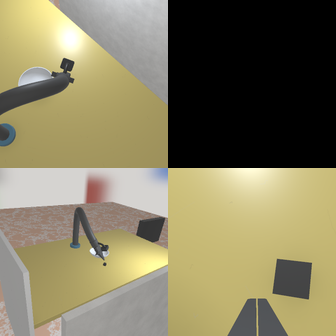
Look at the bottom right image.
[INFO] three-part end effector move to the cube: 0.7 inches to the right; 0.2 inches up; 0.5 inches forward
